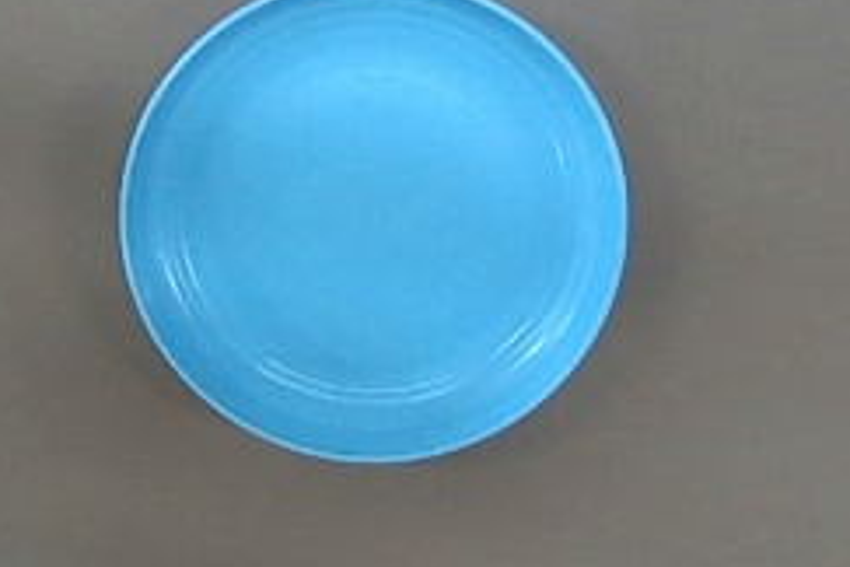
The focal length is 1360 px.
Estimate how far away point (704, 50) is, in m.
0.530
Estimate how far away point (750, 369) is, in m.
0.566
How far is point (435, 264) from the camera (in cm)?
55.0
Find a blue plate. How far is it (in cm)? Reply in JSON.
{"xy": [376, 194], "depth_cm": 54.4}
